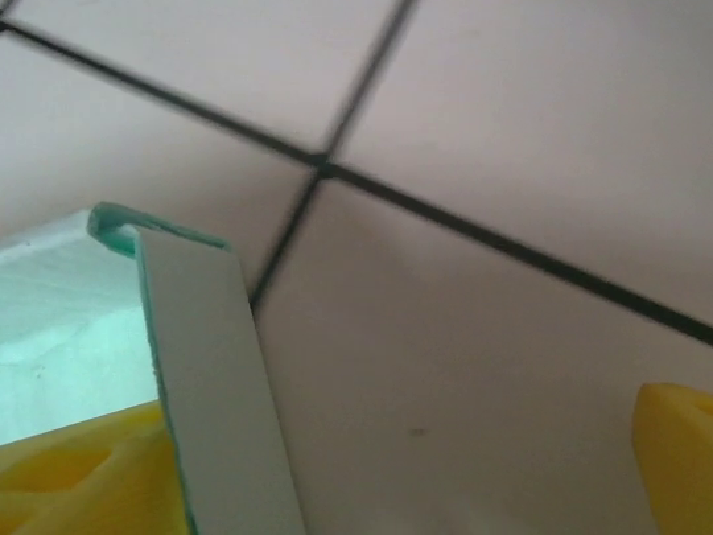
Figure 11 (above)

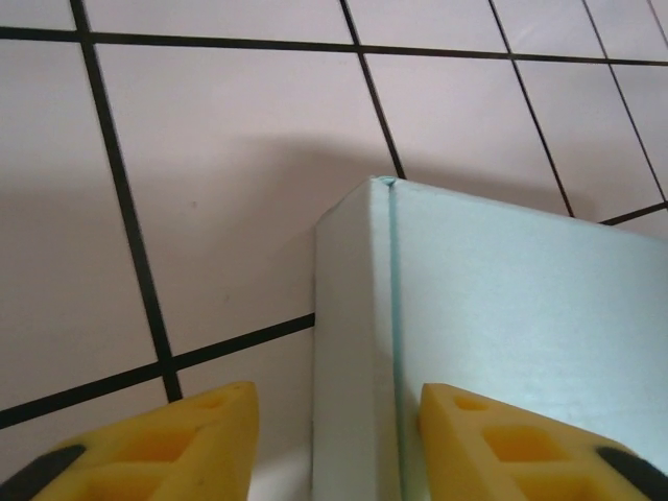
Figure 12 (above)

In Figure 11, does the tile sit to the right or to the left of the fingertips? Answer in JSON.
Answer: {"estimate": "right"}
